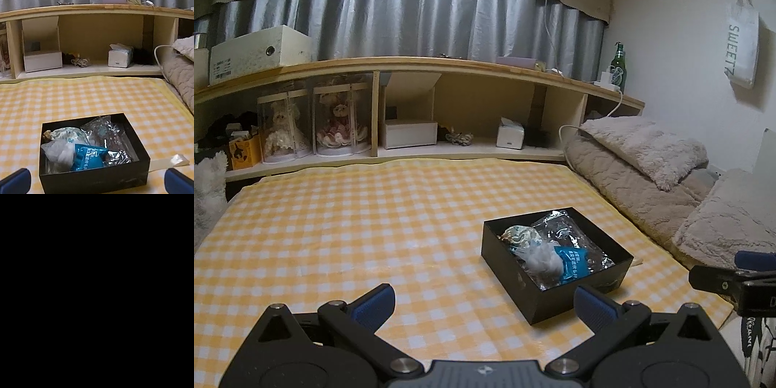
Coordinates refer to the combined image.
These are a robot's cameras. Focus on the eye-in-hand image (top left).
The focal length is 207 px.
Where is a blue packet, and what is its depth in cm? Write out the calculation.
Position in the image: (88, 156)
Endpoints: (74, 157), (104, 161)
Size in the image = sqrt((104 - 74)^2 + (161 - 157)^2) = 30 px
Real size ≈ 5.4 cm
Depth = focal length * real size / size in the image = 207 * 5.4 / 30 = 37.3 cm
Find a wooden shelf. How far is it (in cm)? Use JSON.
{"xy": [67, 9], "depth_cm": 69.7}
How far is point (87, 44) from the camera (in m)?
1.009
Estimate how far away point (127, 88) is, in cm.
76.5
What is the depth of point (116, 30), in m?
0.996
